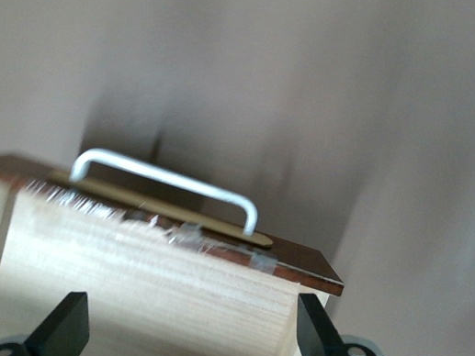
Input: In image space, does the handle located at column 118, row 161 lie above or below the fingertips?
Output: above
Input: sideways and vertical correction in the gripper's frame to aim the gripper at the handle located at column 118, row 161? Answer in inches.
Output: left: 3.1 inches; up: 2.1 inches
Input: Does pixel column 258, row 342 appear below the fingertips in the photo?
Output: yes
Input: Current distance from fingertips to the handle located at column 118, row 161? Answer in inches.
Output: roughly 7.4 inches
